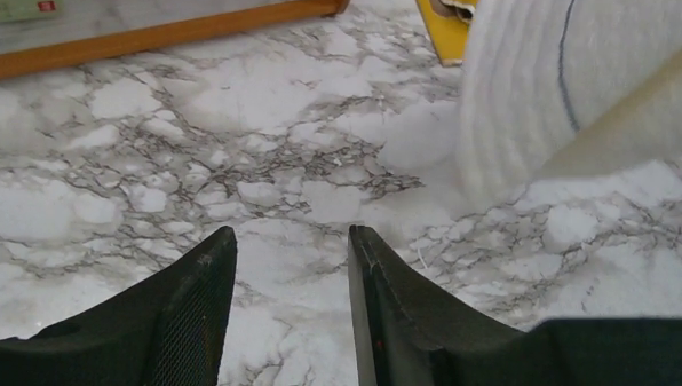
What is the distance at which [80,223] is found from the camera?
381 millimetres

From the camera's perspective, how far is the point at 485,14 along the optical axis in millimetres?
279

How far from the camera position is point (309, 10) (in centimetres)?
50.2

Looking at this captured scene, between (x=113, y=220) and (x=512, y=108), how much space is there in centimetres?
30.7

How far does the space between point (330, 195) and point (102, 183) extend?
0.20m

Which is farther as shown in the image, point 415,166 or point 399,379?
point 415,166

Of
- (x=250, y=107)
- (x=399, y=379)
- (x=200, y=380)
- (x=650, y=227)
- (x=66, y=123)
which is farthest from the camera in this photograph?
(x=650, y=227)

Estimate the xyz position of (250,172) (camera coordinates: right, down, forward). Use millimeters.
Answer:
(-82, -19, 442)

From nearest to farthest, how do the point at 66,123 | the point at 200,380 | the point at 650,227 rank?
the point at 200,380
the point at 66,123
the point at 650,227

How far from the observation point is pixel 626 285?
1.763 ft

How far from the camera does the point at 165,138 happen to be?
0.43 meters

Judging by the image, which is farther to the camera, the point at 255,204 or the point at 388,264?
the point at 255,204

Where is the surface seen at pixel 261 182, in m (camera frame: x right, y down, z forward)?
(-0.072, -0.009, 0.443)

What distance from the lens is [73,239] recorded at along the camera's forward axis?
375 mm

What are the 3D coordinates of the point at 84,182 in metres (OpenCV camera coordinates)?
(-0.209, -0.008, 0.392)

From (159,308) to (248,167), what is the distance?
366 millimetres

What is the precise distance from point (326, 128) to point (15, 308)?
298 mm

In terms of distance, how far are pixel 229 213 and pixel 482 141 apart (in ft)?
0.75

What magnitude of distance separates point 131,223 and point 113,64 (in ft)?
0.50

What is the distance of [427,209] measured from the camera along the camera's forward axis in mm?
490

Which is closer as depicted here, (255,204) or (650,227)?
(255,204)

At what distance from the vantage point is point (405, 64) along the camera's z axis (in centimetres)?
54.5

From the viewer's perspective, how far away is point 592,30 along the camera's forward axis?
0.25 meters
